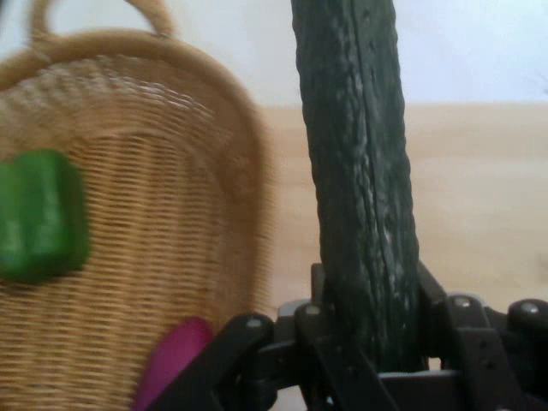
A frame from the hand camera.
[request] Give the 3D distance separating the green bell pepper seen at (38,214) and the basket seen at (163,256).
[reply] Around 0.088 m.
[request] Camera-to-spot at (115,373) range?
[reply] Around 0.345 m.
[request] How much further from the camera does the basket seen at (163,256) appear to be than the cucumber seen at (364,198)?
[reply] Around 0.233 m.
